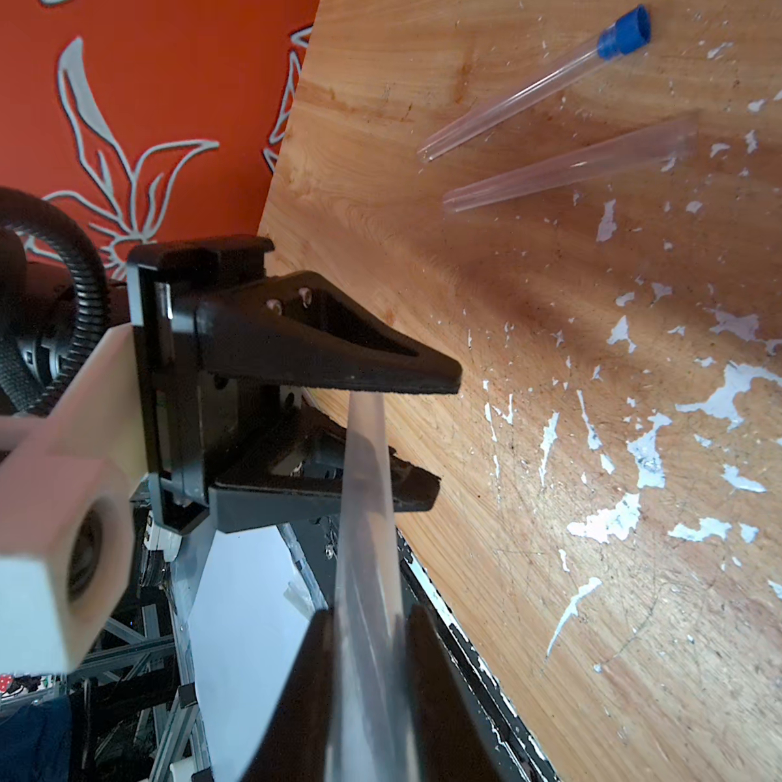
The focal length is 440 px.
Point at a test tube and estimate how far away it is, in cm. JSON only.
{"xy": [661, 142], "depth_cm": 20.6}
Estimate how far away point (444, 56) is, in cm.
33.5
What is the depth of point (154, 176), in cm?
57.0
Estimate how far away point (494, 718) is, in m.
0.251
